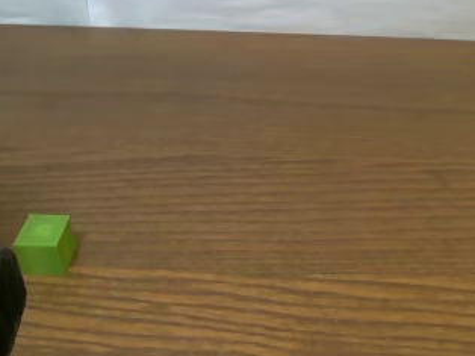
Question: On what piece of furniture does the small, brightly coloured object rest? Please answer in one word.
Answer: Table

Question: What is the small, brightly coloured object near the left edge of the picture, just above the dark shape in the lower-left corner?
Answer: It is a green cube.

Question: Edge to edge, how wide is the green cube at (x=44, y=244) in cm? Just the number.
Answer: 3.7

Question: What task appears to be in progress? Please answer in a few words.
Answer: Apparently picking up a green cube.

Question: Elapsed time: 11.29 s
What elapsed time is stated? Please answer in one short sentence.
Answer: The stated elapsed time is 11.29 s.

